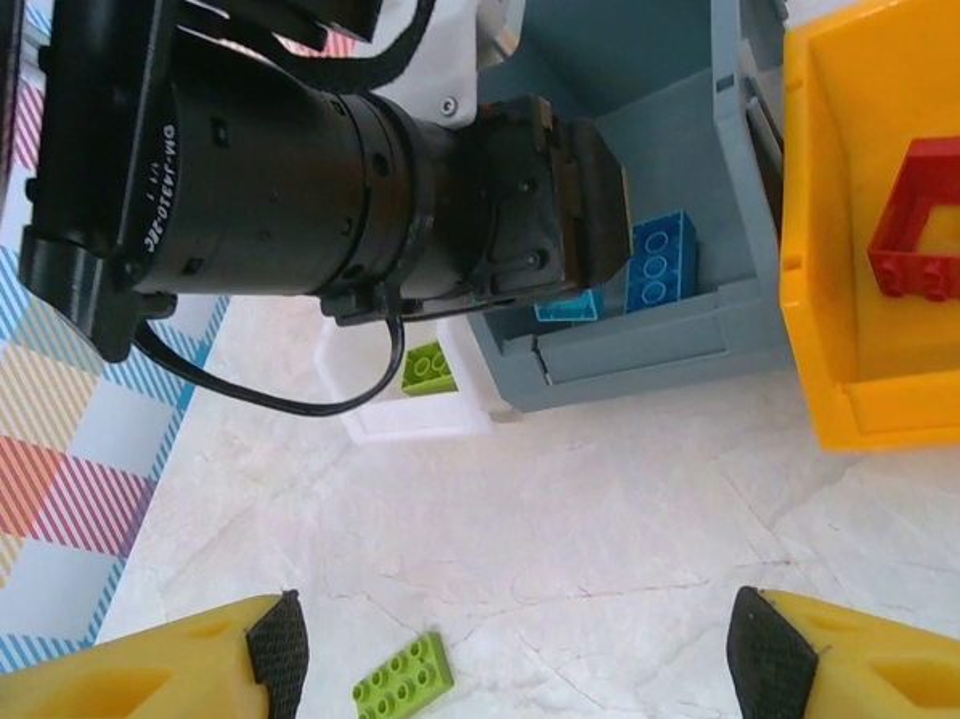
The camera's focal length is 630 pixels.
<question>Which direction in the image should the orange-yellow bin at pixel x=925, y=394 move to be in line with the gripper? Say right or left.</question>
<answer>left</answer>
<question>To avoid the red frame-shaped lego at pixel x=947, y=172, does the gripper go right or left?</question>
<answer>left</answer>
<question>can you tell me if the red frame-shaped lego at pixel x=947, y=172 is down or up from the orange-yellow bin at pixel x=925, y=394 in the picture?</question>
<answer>up</answer>
